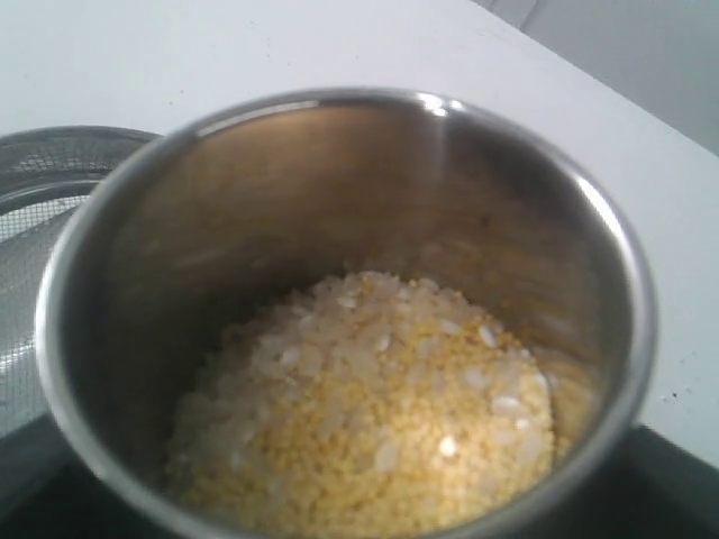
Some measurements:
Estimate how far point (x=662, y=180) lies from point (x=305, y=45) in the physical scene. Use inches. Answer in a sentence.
A string stretched from point (x=305, y=45) to point (x=662, y=180) would measure 12.8 inches.
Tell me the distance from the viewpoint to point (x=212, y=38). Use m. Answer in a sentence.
Relative to the camera, point (x=212, y=38) sits at a depth of 0.433 meters.
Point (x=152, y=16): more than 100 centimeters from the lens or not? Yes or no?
no
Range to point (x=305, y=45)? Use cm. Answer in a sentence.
In this image, the depth of point (x=305, y=45) is roughly 45.7 centimeters.
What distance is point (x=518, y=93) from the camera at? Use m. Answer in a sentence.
Point (x=518, y=93) is at a depth of 0.498 meters.
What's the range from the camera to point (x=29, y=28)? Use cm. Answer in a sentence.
Point (x=29, y=28) has a depth from the camera of 39.2 centimeters.
